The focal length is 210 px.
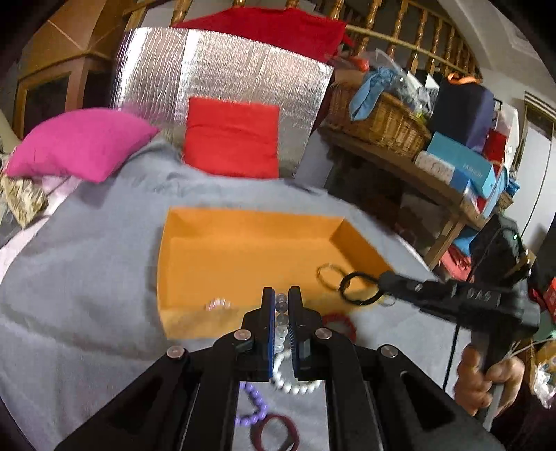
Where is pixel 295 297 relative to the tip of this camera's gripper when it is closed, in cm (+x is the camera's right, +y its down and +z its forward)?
(1.0, -0.4, -2.3)

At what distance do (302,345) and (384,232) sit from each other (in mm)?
678

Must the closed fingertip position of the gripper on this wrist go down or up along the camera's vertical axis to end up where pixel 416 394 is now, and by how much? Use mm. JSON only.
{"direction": "down", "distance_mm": 16}

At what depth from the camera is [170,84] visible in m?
0.638

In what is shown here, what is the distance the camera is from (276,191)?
2.248 feet

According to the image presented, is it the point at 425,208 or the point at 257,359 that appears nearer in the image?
the point at 257,359

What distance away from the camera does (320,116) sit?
3.066 feet

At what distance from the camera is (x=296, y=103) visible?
0.875 metres

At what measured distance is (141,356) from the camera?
17.3 centimetres

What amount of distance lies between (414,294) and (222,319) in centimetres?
19.1

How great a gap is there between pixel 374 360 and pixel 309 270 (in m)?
0.311

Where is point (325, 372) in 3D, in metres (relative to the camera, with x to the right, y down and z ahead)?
(0.017, 0.048, 0.064)

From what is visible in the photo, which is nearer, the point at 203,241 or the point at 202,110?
the point at 203,241

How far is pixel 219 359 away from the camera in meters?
0.061

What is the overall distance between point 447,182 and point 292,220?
0.661m

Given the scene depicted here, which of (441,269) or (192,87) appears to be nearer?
(192,87)

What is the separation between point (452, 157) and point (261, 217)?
775 mm

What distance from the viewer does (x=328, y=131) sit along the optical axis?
0.945 meters

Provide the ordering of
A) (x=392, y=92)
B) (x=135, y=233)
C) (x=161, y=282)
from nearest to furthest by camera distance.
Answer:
(x=161, y=282)
(x=135, y=233)
(x=392, y=92)

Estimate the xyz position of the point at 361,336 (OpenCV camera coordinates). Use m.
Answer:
(0.126, 0.148, 0.279)

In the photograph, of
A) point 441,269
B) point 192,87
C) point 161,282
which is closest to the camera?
point 161,282

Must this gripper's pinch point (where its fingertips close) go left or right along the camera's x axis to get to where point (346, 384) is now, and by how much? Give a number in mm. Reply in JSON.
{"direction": "right", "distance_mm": 21}

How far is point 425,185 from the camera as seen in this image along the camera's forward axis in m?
0.540

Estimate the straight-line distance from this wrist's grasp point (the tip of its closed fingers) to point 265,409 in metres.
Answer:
0.143

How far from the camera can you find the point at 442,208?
2.348ft

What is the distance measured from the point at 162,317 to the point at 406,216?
3.344 feet

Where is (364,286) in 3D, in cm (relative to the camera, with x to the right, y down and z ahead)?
(16.3, 9.1, 37.2)
